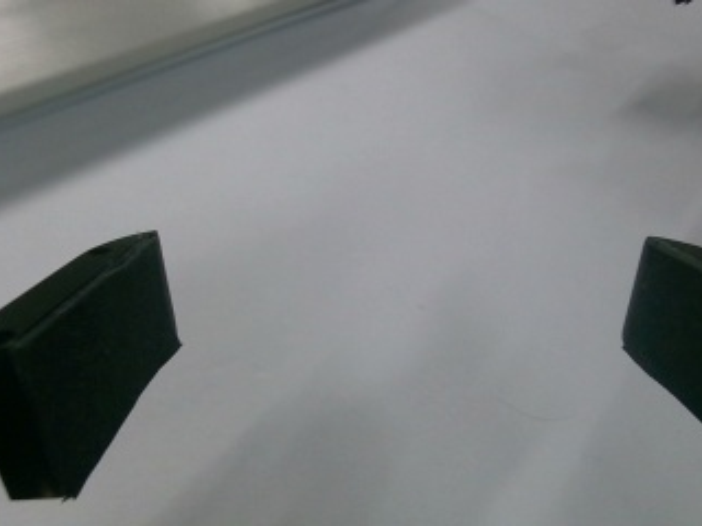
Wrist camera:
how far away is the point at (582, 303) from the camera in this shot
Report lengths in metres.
0.172 meters
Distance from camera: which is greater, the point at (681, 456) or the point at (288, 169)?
the point at (288, 169)
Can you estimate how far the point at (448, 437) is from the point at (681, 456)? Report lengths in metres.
0.071 meters
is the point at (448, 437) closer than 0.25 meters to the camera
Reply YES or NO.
YES
